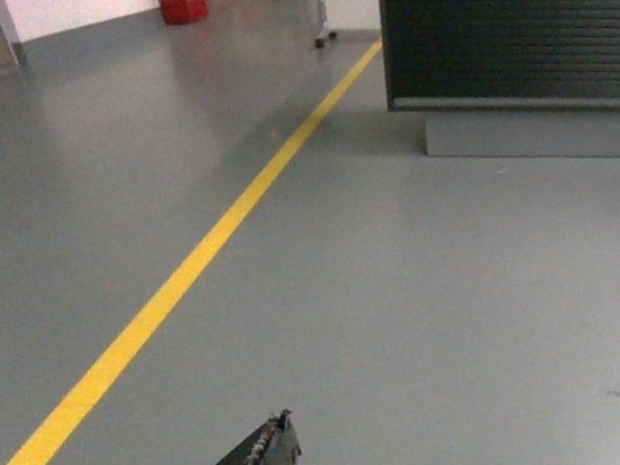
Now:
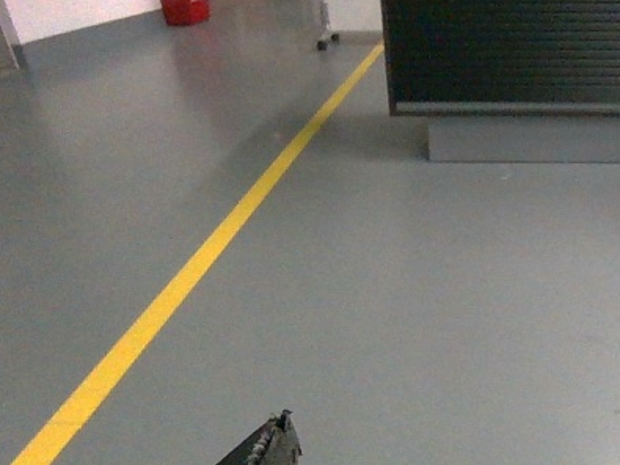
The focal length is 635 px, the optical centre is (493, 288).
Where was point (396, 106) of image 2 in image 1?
[394, 102]
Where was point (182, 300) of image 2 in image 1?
[183, 294]
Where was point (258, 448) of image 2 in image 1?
on the gripper
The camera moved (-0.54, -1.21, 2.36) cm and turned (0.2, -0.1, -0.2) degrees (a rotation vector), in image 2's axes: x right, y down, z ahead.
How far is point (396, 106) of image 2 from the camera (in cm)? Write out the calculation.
Match in image 1: (394, 102)
Lens distortion: small
With the camera's turn undone = (394, 102) rotated by (-0.2, 0.1, 0.2) degrees = (396, 104)
Parallax in y = 104 - 106 = -2 px, too small to triangulate
Estimated depth: about 164.0 cm
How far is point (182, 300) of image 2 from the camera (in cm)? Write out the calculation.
Match in image 1: (183, 294)
Lens distortion: small
With the camera's turn undone = (183, 294) rotated by (-0.2, 0.1, 0.2) degrees = (184, 295)
Parallax in y = 295 - 300 = -5 px, too small to triangulate
Estimated depth: about 124.3 cm
